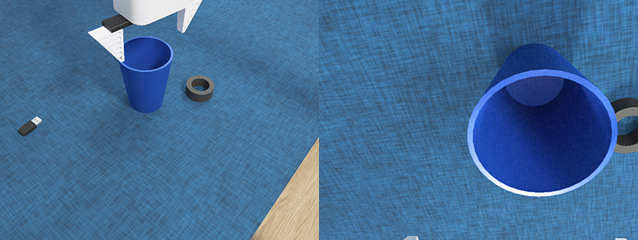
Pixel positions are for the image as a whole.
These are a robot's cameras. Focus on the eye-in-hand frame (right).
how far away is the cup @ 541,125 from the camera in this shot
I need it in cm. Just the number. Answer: 21.9
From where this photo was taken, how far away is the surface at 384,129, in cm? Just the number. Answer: 28.5
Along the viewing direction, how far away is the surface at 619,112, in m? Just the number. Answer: 0.220
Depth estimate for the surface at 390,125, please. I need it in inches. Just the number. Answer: 11.1
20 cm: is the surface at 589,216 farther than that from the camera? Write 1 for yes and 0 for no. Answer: 1
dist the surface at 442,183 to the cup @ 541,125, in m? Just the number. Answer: 0.145
